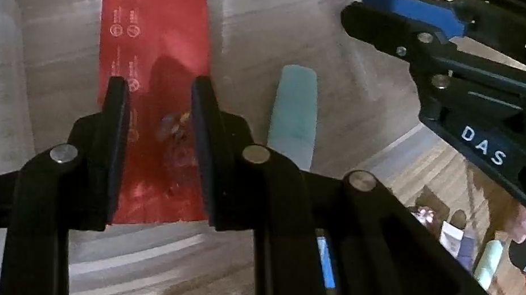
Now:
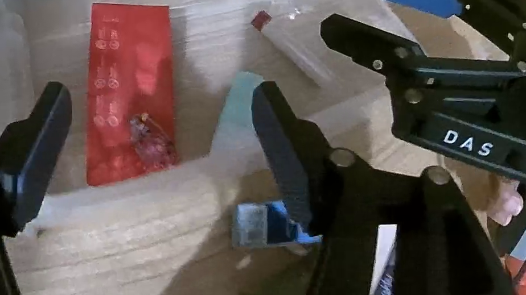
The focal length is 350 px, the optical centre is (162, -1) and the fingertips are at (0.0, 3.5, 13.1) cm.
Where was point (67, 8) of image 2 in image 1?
out of view
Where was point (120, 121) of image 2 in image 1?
[142, 135]
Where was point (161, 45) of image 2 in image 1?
[193, 30]
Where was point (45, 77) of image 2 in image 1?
[44, 70]
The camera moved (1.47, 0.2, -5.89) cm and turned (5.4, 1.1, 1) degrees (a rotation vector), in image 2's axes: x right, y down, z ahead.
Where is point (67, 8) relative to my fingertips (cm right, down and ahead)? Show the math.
In image 1: out of view, so can't triangulate
Estimated depth ≈ 25.6 cm
Right of the camera ≈ -7.1 cm
Down from the camera ≈ 0.7 cm
From the fingertips = (right, down, depth) - fingertips = (-7.1, 0.7, 25.6) - (0.0, 3.5, 13.1) = (-7.1, -2.8, 12.5) cm
Between the fingers? no
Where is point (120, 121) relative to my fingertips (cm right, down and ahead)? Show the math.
In image 1: (142, 135)
Lens distortion: small
Without the rotation = (142, 135) rotated by (-5.4, -1.1, -1) degrees = (137, 175)
Shift in y = 175 - 121 = 54 px
Pixels from centre = 175 - (-1) = 176 px
Depth = (focal length · move down - pixels from centre · move ahead) / shift = (350 · 0.2 - 176 · (-5.89)) / 54 = (70 - (-1036.64)) / 54 = 1106.64 / 54 = 20.5 cm
Right of the camera ≈ -2.6 cm
Down from the camera ≈ 7.6 cm
From the fingertips = (right, down, depth) - fingertips = (-2.6, 7.6, 20.5) - (0.0, 3.5, 13.1) = (-2.6, 4.1, 7.4) cm
Between the fingers? no
